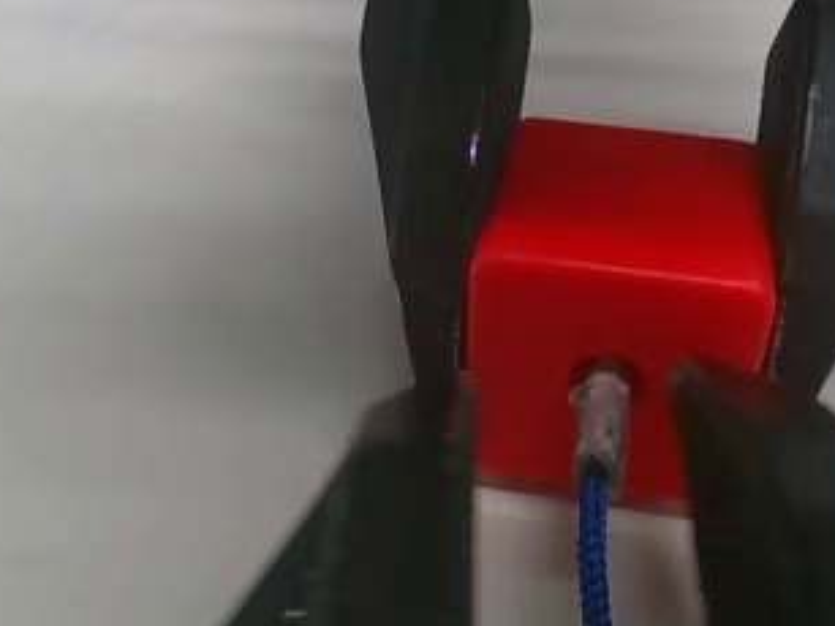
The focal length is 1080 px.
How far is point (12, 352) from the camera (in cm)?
13.0
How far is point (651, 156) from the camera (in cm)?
11.9
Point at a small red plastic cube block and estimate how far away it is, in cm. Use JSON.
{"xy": [624, 249], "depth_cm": 10.5}
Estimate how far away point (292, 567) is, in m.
0.074
